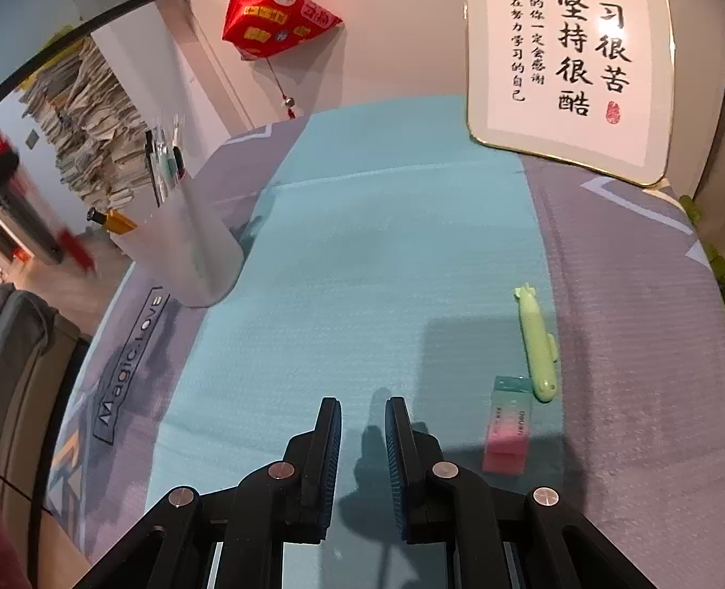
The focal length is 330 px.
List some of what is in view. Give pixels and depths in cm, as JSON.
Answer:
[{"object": "teal mat", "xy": [367, 276], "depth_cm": 22.2}]

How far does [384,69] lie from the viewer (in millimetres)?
525

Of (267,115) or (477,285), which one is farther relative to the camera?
(267,115)

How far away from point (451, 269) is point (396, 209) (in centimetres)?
7.5

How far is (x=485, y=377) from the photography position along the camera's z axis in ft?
0.529

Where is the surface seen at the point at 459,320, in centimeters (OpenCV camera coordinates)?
(5.6, 1.4, 18.5)

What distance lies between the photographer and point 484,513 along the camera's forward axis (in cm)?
5.8

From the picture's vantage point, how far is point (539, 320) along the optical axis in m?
0.160

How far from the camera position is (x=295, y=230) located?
0.273 meters

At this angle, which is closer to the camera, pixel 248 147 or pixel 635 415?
pixel 635 415

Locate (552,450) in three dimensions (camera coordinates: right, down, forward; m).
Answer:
(0.093, 0.074, 0.128)

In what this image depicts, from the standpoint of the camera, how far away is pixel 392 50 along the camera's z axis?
19.20 inches

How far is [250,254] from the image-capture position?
27.3 cm

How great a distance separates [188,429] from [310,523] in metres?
0.170

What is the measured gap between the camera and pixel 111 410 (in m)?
0.217

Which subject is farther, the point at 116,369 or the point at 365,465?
the point at 116,369

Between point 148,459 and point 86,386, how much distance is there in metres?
0.149

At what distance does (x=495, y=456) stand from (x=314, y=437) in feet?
0.293
